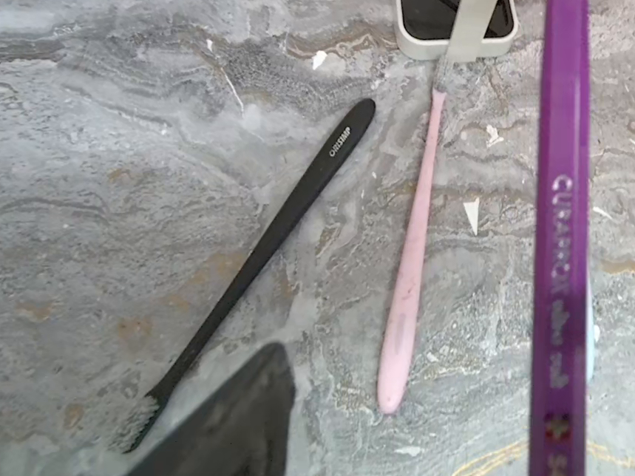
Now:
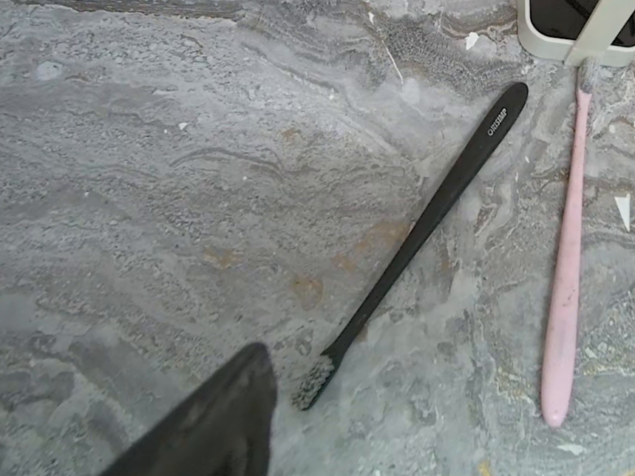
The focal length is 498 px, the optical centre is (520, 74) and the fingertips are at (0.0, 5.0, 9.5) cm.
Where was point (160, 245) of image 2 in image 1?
out of view
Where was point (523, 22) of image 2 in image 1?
[391, 28]
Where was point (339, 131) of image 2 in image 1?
[172, 167]
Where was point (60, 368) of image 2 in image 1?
out of view
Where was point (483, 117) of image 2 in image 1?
[326, 138]
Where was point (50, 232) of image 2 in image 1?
out of view
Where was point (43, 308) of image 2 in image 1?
out of view
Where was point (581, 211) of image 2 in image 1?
[427, 217]
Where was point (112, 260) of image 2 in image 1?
out of view
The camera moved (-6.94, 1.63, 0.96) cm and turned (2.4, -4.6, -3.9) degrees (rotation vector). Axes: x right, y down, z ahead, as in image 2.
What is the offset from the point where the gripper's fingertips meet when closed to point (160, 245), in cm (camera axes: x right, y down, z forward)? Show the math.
In image 1: out of view, so can't triangulate
Depth by eye ≈ 22.6 cm
Right of the camera ≈ -16.4 cm
Down from the camera ≈ 7.2 cm
Offset = (right, down, depth) - fingertips = (-16.4, 7.2, 22.6) - (0.0, 5.0, 9.5) = (-16.4, 2.2, 13.1) cm
Is that point where the fingertips would close? no
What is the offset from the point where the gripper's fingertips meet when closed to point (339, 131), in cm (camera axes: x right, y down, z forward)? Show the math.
In image 1: (172, 167)
Lens distortion: small
Corrected for the turn = (172, 167) rotated by (-2.4, 4.6, 3.9) degrees = (220, 162)
Disparity in x = 220 - 339 = -119 px
Pixels from centre = 220 - 520 = -300 px
Depth = (focal length × move right - pixels from centre × move ahead) / disparity = (498 × (-6.94) - (-300) × 0.96) / (-119) = (-3456.12 - (-288)) / (-119) = -3168.12 / (-119) = 26.6 cm
Right of the camera ≈ -9.6 cm
Down from the camera ≈ 2.8 cm
Offset = (right, down, depth) - fingertips = (-9.6, 2.8, 26.6) - (0.0, 5.0, 9.5) = (-9.6, -2.2, 17.1) cm
Is that point where the fingertips would close? no
